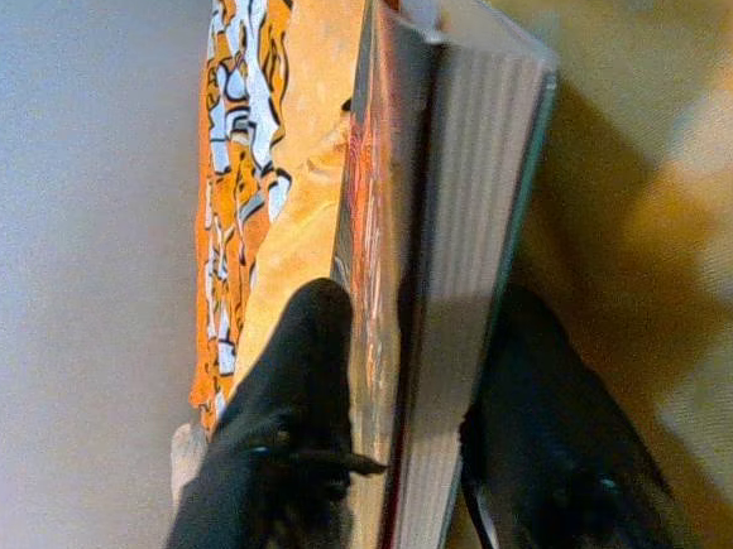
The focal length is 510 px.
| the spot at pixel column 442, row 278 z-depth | 2.7 inches. |
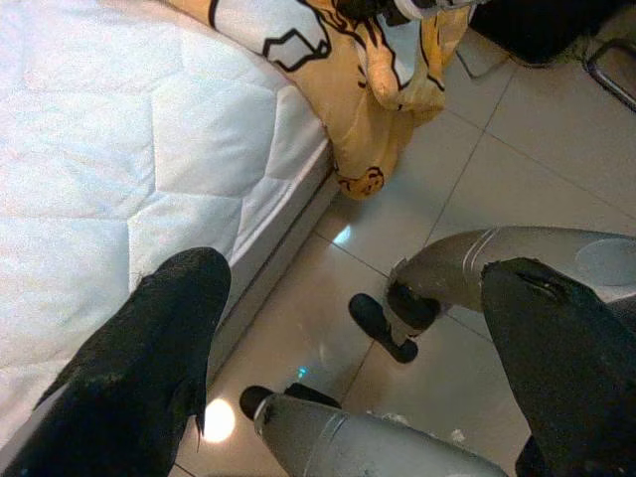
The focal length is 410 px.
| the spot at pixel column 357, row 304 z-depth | 34.2 inches. |
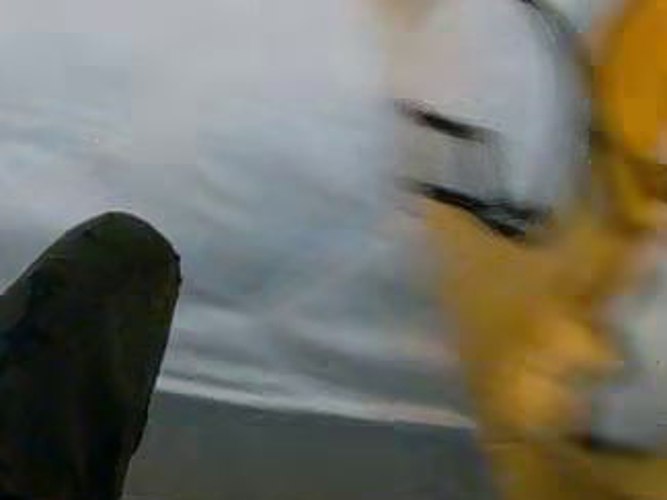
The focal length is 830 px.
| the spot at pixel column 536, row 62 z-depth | 11.9 inches. |
